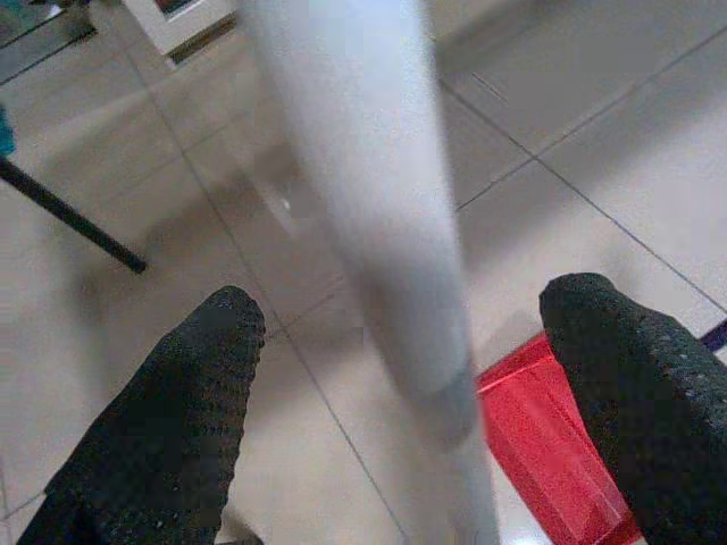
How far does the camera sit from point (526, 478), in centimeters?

Somewhere near 61.4 cm.

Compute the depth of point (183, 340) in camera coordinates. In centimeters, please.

The camera is 8.0 cm from point (183, 340).

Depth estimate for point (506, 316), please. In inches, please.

I'd say 28.6 in.

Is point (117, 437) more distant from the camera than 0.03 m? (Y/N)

Y

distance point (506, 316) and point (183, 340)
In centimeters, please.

I get 69.6 cm.

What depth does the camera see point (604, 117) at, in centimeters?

Maybe 84.7 cm.

